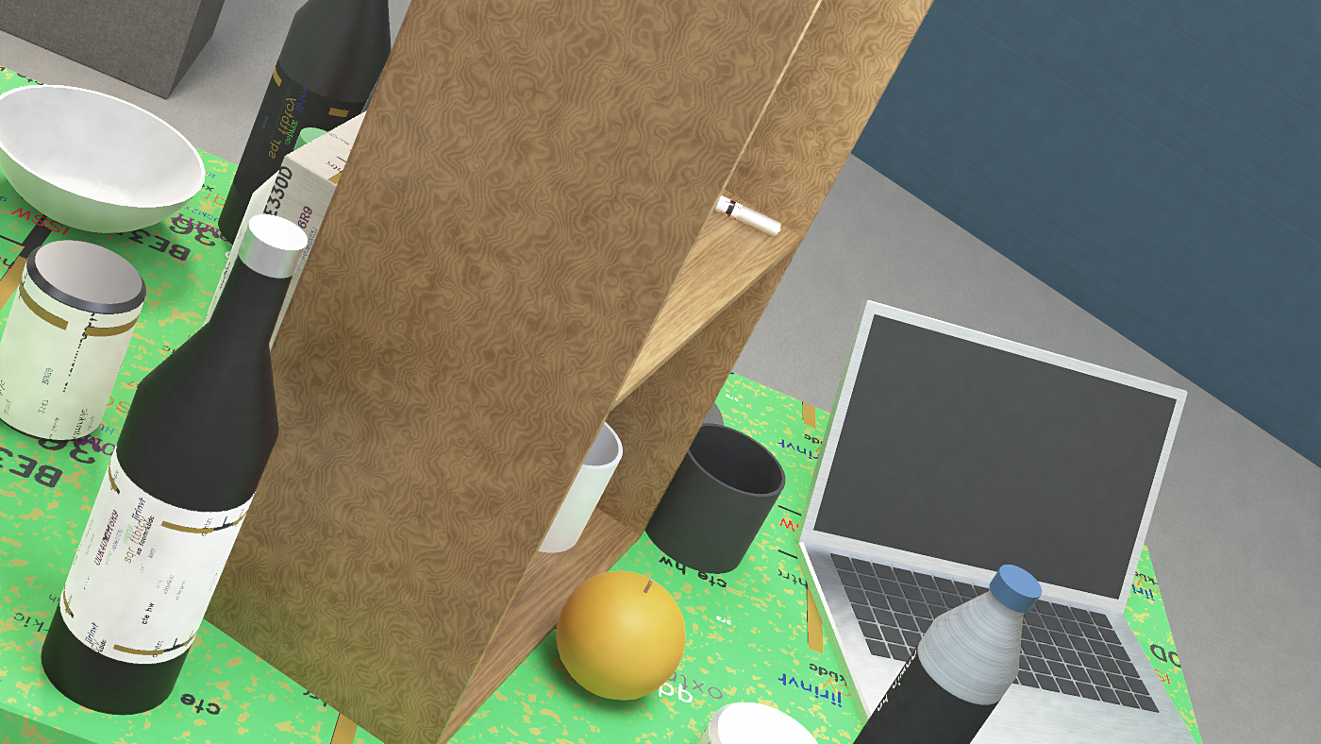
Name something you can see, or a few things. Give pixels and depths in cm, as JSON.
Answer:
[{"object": "bottle", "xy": [958, 668], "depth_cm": 123.4}, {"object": "laptop", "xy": [980, 495], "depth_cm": 156.8}]

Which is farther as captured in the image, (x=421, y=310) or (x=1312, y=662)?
(x=1312, y=662)

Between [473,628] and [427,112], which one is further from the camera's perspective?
[473,628]

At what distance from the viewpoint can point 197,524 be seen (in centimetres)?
102.2

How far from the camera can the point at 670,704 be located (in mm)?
1303

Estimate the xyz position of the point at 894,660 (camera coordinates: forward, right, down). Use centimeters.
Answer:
(143.6, 17.1, 21.0)

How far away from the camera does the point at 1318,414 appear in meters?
4.430

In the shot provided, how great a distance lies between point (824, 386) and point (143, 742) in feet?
8.997

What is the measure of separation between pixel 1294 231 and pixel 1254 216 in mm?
91

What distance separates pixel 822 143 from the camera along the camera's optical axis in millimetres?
1282

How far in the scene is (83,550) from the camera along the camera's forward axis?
1.055m

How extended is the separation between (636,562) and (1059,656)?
357mm

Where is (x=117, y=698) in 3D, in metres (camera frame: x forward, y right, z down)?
(1.081, -0.297, 0.178)

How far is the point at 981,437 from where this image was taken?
1.561 meters

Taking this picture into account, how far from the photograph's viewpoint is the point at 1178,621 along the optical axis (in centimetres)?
359.5

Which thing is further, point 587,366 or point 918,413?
point 918,413

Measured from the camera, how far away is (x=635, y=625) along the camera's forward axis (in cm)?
123.7

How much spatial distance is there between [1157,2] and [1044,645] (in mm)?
3107
